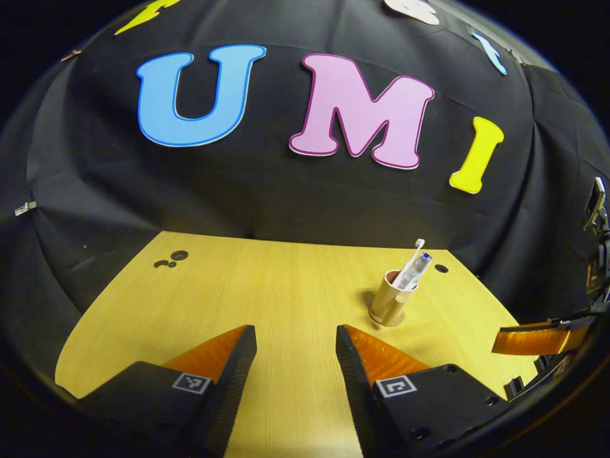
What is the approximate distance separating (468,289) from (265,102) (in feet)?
2.69

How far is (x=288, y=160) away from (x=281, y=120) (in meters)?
0.11

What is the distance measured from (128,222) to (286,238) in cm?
52.4

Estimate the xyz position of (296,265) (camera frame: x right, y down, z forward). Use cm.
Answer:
(-2.4, 11.4, 58.3)

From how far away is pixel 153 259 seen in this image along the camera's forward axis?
19.77 inches

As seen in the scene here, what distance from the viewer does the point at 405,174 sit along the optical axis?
537 millimetres

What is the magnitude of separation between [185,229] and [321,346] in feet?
1.75

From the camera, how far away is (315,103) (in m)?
0.41

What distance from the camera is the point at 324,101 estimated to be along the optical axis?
407mm

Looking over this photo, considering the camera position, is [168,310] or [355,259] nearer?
[168,310]

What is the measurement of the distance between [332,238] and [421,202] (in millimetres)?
309

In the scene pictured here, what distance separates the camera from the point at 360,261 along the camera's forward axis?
0.64 meters

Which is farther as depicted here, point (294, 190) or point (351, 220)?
point (351, 220)

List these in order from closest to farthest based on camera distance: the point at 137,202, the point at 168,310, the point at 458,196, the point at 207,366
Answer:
1. the point at 207,366
2. the point at 168,310
3. the point at 137,202
4. the point at 458,196

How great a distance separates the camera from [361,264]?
0.62 m

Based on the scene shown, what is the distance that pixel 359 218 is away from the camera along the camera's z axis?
62.2cm

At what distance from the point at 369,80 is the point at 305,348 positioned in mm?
655

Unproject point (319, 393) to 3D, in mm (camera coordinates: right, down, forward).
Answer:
(25, 293, 245)

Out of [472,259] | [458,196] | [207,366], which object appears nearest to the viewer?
[207,366]

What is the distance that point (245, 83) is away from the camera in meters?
0.36

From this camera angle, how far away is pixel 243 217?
593 millimetres

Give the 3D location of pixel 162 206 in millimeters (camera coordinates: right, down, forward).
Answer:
(-414, -75, 533)
